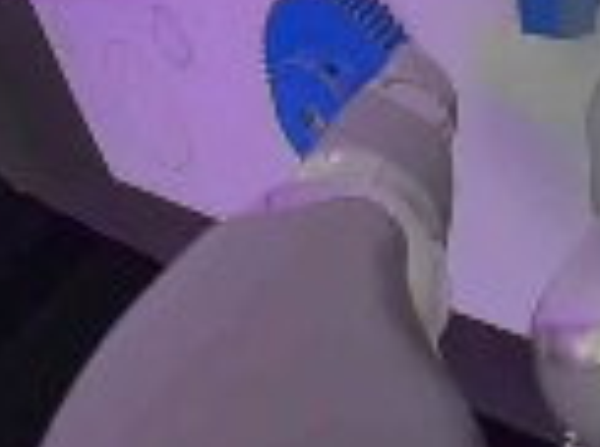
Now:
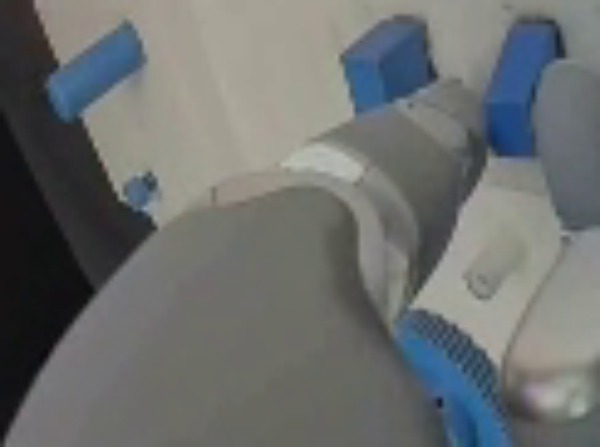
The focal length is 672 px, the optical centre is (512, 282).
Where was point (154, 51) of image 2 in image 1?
out of view
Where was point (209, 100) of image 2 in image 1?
out of view
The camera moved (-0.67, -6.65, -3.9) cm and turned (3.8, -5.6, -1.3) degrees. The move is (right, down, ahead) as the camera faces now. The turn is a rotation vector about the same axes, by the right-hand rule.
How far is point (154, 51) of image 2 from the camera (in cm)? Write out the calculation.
Match in image 1: out of view, so can't triangulate
Depth ≈ 22.4 cm
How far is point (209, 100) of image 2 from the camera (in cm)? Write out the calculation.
Match in image 1: out of view, so can't triangulate
Depth ≈ 23.1 cm
